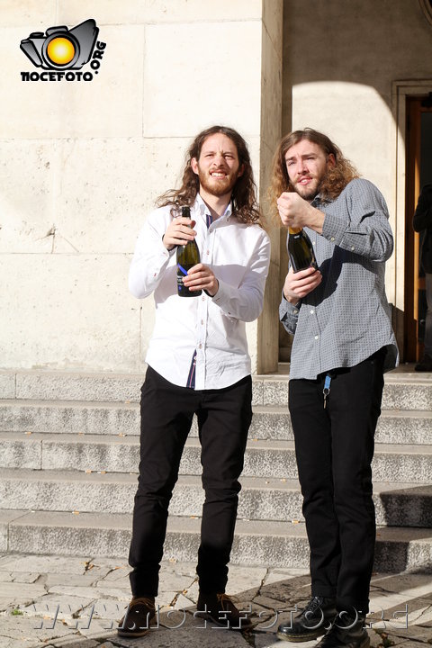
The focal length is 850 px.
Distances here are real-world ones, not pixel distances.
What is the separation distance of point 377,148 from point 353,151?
267 millimetres

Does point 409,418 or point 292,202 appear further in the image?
point 409,418

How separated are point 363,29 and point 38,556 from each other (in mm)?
7163

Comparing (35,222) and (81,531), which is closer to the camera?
(81,531)

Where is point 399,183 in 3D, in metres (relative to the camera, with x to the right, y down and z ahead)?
(2.02, -1.56, 9.34)

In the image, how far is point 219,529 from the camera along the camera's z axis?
11.1 ft

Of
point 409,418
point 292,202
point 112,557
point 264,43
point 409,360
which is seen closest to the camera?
point 292,202

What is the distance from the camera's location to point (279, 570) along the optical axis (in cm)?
434

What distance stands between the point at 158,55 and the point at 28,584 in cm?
448

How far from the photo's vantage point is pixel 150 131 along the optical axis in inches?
270

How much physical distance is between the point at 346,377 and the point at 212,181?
3.21 ft

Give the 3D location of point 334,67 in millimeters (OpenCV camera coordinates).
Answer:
(1321, -2859, 9438)

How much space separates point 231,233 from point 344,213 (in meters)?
0.53

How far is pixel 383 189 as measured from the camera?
9.37 metres

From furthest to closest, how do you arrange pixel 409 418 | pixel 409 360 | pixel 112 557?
1. pixel 409 360
2. pixel 409 418
3. pixel 112 557

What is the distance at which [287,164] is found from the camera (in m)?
3.33

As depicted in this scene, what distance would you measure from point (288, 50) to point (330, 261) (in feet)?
22.8

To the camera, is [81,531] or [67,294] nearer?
[81,531]

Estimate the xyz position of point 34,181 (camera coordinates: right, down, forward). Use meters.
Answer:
(-1.50, -1.18, 7.01)

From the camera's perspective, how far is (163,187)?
6.89 metres

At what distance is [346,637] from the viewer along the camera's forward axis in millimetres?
3084

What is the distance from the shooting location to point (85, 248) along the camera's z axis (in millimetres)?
6922

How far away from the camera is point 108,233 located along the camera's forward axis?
271 inches
